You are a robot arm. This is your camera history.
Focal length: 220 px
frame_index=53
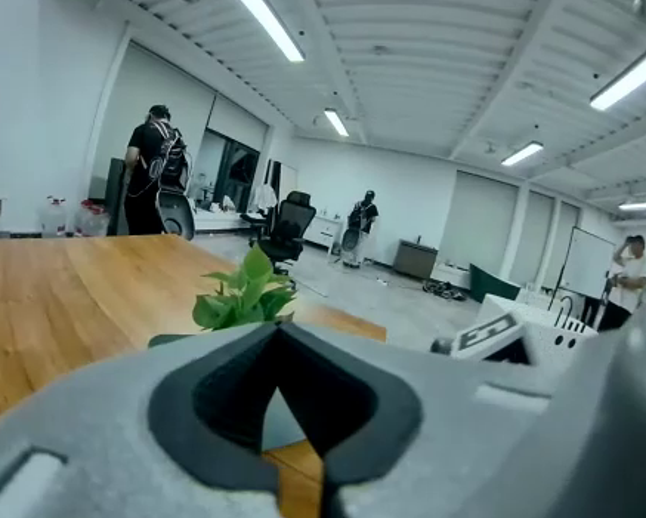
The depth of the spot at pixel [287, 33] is 4.5 feet.
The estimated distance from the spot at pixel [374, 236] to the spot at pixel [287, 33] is 13.6 feet.
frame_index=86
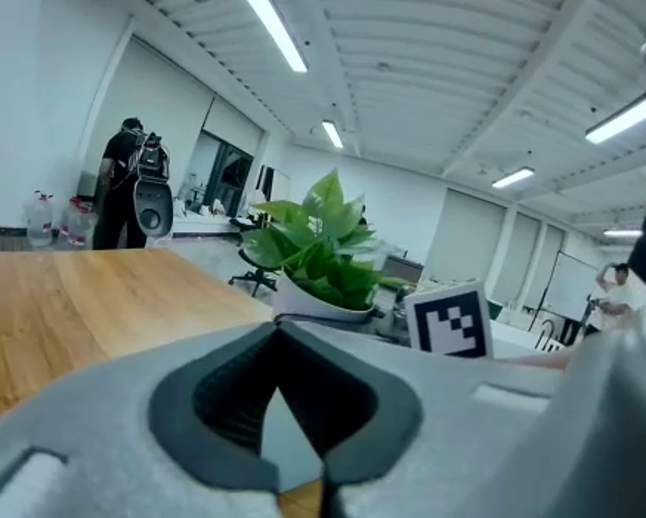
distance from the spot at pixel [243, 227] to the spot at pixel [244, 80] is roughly 9.4 feet
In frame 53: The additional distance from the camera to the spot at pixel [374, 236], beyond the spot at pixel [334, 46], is 10.3 feet.
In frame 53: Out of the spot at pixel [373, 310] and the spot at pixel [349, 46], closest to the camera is the spot at pixel [349, 46].
